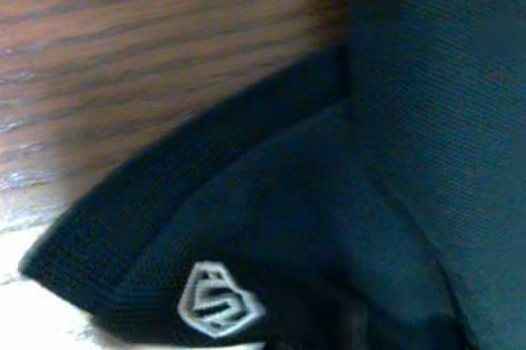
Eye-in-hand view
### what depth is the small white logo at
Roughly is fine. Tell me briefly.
10 centimetres or so.

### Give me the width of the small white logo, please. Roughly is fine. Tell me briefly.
I'd estimate 2 centimetres.

